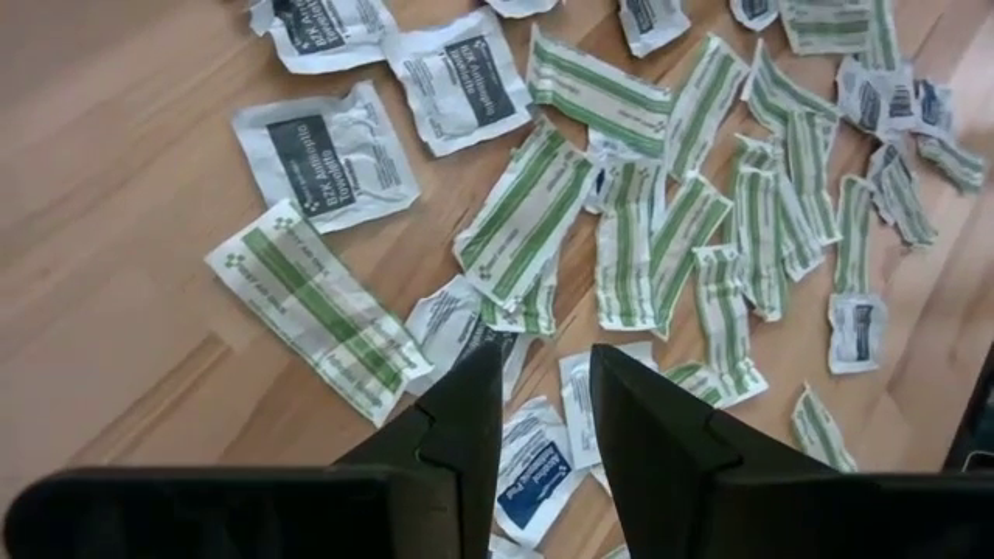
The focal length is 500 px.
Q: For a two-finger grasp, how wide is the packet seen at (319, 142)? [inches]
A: 2.1 inches
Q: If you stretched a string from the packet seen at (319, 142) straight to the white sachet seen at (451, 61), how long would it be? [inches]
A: 2.6 inches
